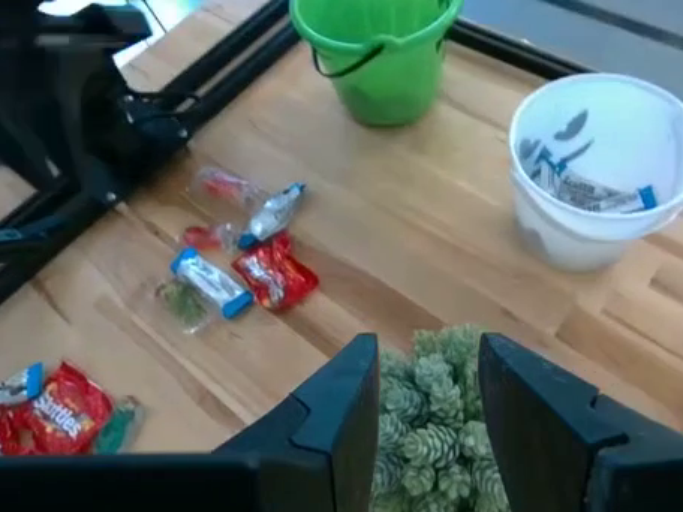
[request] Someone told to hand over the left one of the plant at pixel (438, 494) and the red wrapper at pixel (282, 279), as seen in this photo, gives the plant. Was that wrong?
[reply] yes
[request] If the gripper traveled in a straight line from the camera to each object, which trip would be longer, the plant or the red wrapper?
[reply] the red wrapper
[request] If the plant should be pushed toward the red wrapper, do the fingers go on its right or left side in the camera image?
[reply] right
